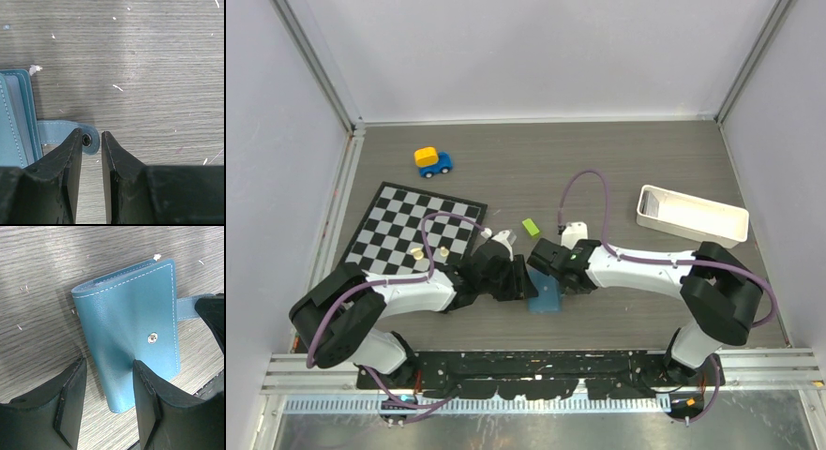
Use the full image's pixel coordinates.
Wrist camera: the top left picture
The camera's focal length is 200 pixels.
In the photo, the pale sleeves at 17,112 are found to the left of the gripper.
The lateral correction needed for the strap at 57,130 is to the left.
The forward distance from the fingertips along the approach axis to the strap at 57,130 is 12 mm.
